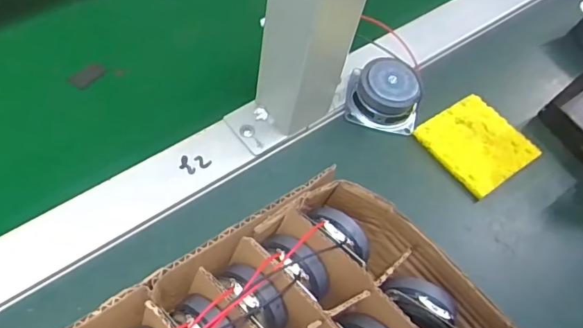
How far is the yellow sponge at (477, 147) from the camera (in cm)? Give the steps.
Opposite edges: (443, 110), (510, 177)
True span ≈ 6.8 cm
Apparent span = √((510 − 443)² + (177 − 110)²) = 95 px
Focal length ≈ 480 px
Distance from the camera = focal length × true span ÷ apparent span = 480 × 6.8 ÷ 95 = 34.4 cm
